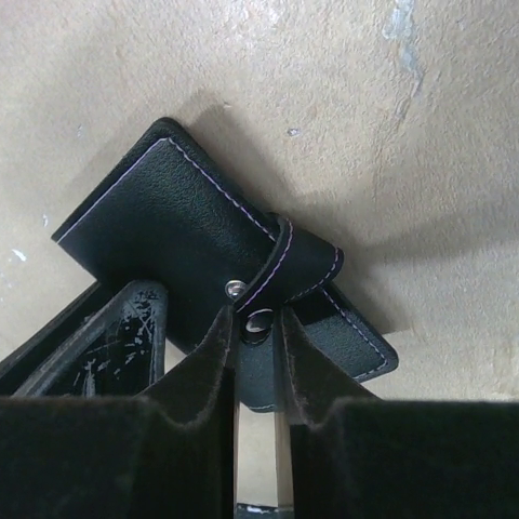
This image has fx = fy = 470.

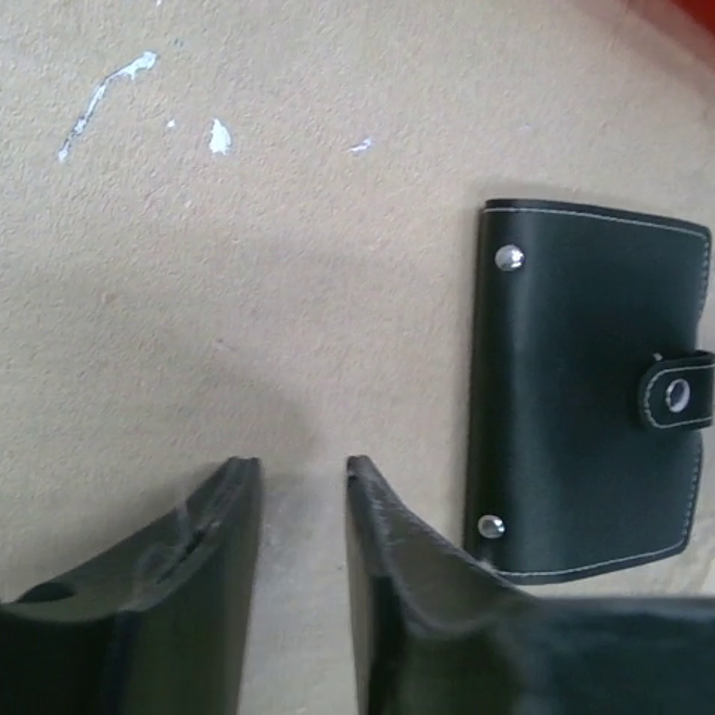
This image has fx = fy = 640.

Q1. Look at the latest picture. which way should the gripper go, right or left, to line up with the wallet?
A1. right

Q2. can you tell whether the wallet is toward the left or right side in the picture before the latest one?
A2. left

